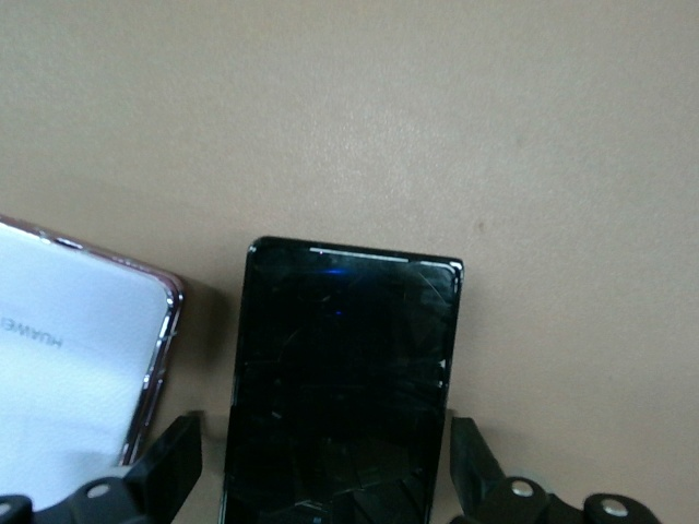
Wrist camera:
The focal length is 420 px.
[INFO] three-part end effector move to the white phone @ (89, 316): left: 7.1 centimetres, up: 5.0 centimetres, back: 3.1 centimetres
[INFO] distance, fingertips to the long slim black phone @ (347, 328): 5.4 centimetres
